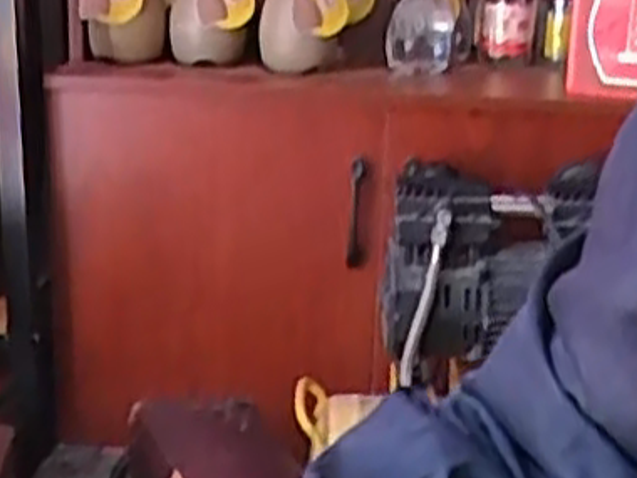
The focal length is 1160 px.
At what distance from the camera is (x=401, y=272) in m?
1.179

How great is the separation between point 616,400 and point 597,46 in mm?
1003

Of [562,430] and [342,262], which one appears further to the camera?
[342,262]

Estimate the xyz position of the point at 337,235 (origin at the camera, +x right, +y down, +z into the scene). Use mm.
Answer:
(22, -4, 1345)

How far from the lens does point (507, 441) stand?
384 mm

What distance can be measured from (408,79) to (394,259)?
0.310 m

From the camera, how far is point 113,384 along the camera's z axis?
146.9cm

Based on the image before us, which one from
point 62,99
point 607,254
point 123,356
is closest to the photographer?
point 607,254

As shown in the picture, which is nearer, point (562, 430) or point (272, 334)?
point (562, 430)

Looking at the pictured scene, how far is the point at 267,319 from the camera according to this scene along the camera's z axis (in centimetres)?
136.2

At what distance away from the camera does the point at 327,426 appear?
4.101 ft

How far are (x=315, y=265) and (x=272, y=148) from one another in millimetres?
154

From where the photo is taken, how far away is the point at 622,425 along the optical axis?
0.337m

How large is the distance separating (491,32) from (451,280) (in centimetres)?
43.6

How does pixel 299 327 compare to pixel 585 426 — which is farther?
pixel 299 327

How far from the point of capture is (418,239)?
116.6cm

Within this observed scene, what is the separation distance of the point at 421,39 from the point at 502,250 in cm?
34.8

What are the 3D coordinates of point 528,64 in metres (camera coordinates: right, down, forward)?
(0.269, -0.223, 1.477)

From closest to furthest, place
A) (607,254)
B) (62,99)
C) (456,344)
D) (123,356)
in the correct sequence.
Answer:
(607,254) < (456,344) < (62,99) < (123,356)

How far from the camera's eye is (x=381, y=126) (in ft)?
4.441

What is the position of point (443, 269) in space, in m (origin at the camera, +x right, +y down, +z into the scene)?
(0.125, 0.030, 1.157)

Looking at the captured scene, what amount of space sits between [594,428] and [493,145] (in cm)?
98.3

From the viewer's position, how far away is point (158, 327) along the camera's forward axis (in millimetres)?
1467
